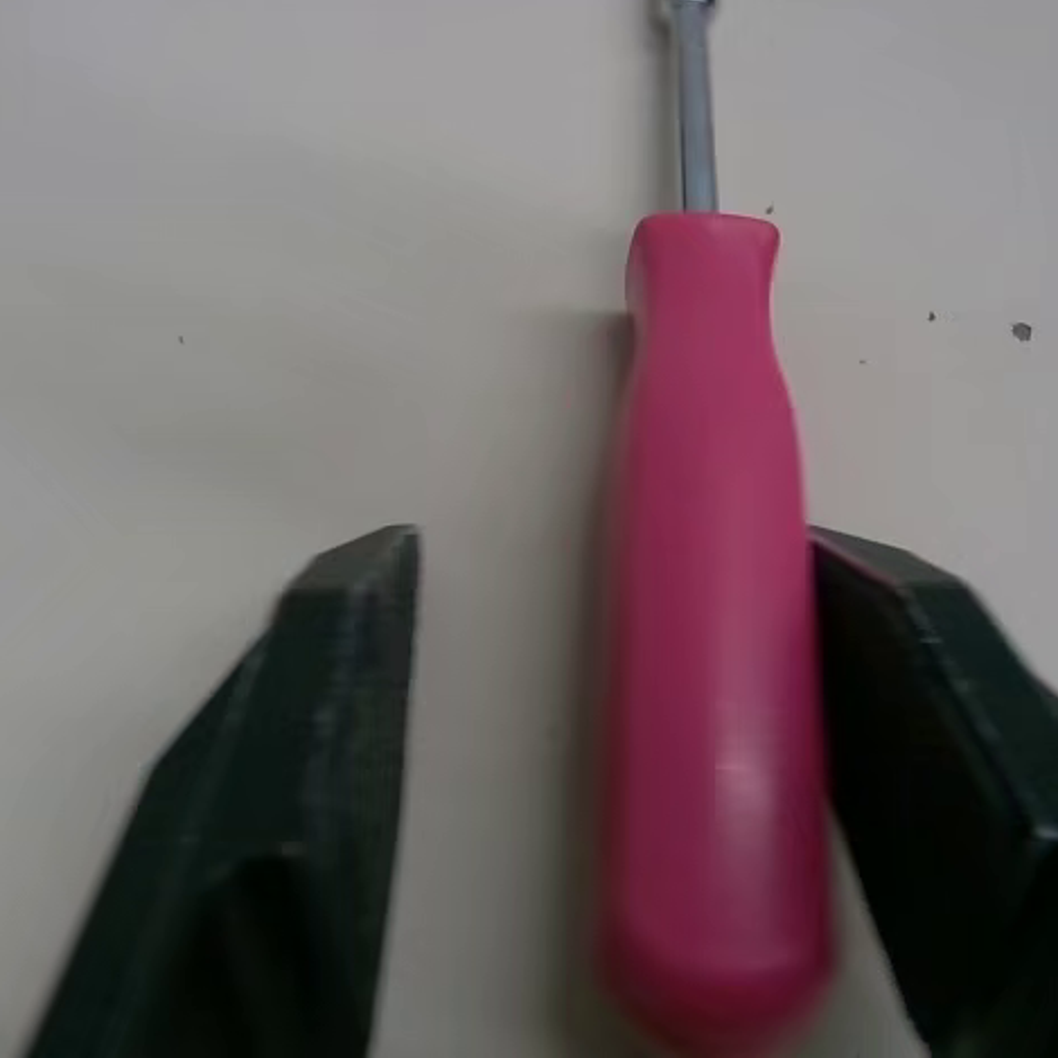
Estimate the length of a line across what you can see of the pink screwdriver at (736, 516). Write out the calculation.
True size ≈ 1.9 cm
Edges: (612, 516), (804, 516)
Size in the image = 804 − 612 = 192 px
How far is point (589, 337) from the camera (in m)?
0.118
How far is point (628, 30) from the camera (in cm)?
13.9
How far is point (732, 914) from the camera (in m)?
0.070
